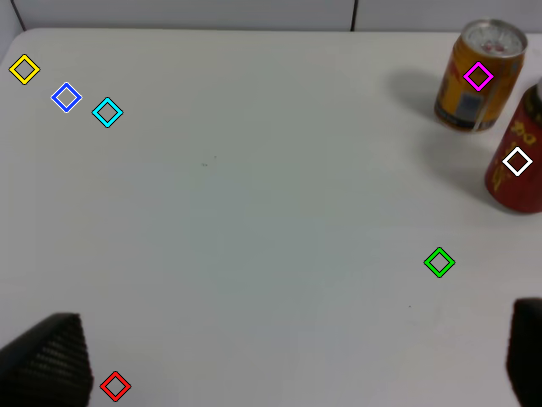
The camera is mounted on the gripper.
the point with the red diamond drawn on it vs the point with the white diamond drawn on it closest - The point with the red diamond drawn on it.
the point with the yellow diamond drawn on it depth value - 55cm.
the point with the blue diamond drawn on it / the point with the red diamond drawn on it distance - 31cm.
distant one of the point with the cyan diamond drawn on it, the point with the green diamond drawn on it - The point with the cyan diamond drawn on it.
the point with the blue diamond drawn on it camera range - 52cm.
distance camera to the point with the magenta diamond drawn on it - 45cm.
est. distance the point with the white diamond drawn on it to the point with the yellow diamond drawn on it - 48cm.
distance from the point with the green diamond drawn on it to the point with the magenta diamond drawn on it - 17cm.
